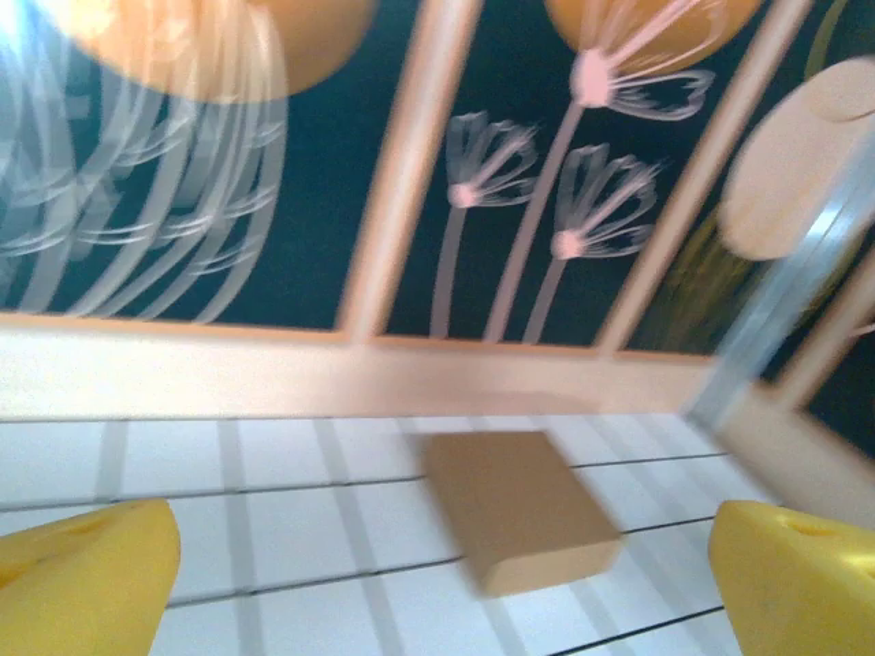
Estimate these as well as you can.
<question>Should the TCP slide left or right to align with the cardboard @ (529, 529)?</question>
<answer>I'd say right.</answer>
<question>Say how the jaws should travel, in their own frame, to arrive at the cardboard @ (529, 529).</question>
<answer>Move the gripper 8.2 cm right, 30.5 cm down and 28.8 cm forward.</answer>
